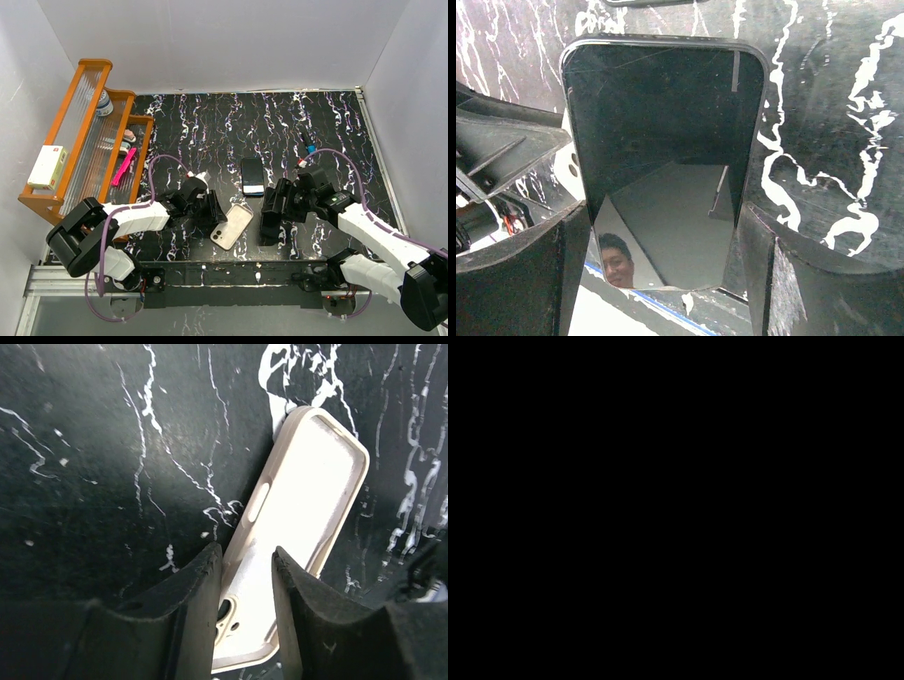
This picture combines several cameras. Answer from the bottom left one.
Prompt: Please report the left/right offset of the case at pixel [302, 483] from the gripper. (Unit: mm) Just the number. Count right as positive.
Response: 31

Prompt: How far forward is the case at pixel [302, 483], measured from the fingertips along where the gripper points? (Unit: mm) Just the number.
Response: 38

